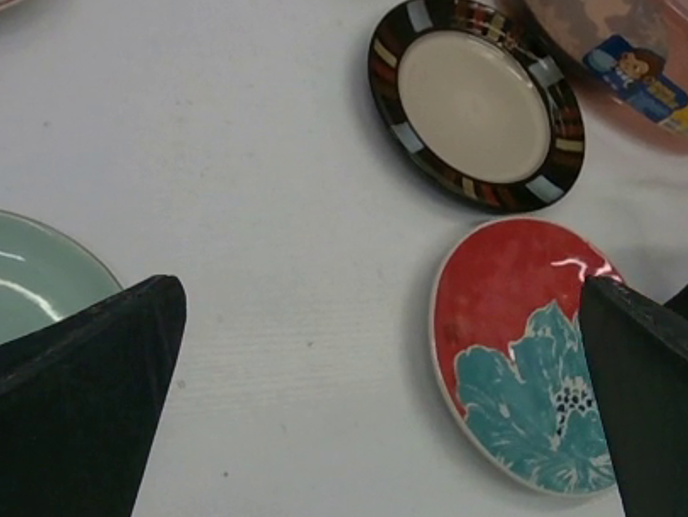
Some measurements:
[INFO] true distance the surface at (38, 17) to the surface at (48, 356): 43.3 centimetres
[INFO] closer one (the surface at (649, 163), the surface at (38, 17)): the surface at (38, 17)
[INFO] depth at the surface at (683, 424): 9.4 centimetres
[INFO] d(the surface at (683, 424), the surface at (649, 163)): 62.9 centimetres
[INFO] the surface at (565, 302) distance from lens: 52.1 centimetres
